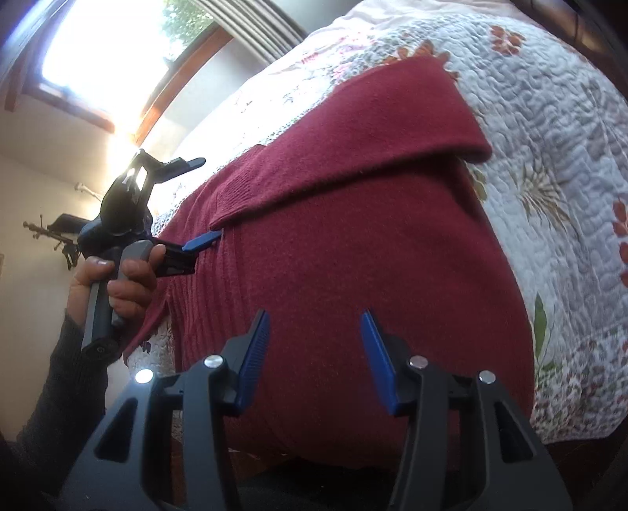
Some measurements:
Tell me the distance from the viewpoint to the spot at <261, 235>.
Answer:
23.8 centimetres from the camera.
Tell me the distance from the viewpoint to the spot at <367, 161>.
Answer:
19.8 centimetres from the camera.
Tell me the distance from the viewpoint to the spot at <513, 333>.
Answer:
12.9 centimetres from the camera.
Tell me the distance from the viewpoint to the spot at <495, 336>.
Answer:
13.4 centimetres from the camera.
